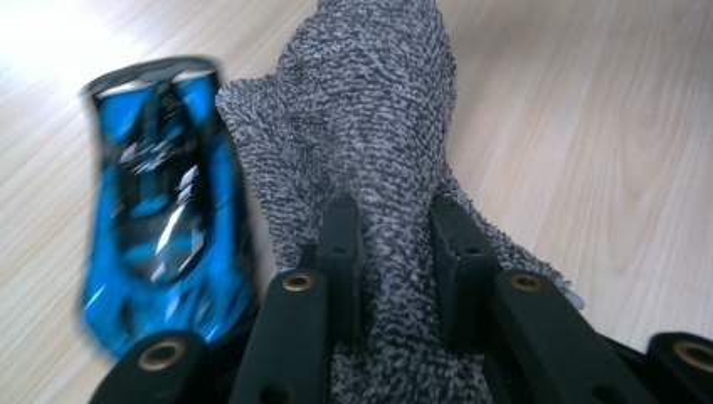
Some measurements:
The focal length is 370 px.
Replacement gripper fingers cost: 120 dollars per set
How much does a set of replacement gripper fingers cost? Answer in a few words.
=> 120 dollars per set
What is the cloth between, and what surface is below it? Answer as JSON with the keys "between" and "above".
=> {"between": "gripper fingers", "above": "wood-grain surface"}
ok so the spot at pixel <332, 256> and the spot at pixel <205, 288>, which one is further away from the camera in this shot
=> the spot at pixel <205, 288>
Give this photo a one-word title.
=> Grasp
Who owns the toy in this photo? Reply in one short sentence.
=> I can't tell who owns it from the photo.
